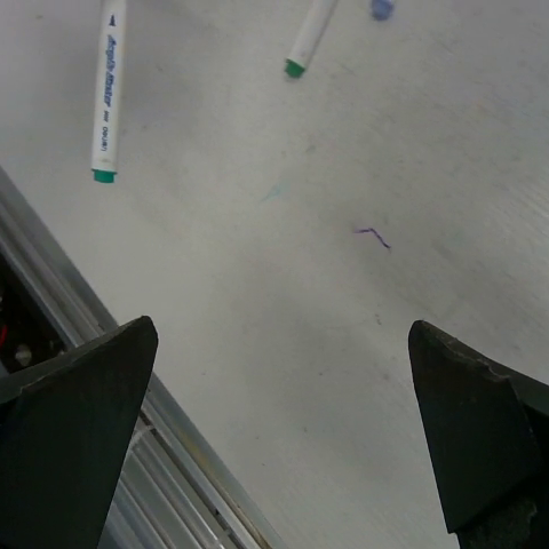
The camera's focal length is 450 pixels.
[request] Sideways distance, fingertips to the white pen at (110, 73) (millimeters)?
[reply] left 86 millimetres
[request] Compute the lateral displacement of the small purple scribble at (359, 231) from the center of the fingertips. (in millimeters)
[reply] right 41 millimetres
[request] Is the teal-green cap at (293, 69) inside 80 millimetres of the manipulator's finger tips? Answer yes or no.
[reply] no
[request] From the fingertips, how far forward (along the gripper axis) is the white pen at (110, 73) (millimeters)?
[reply] about 131 millimetres
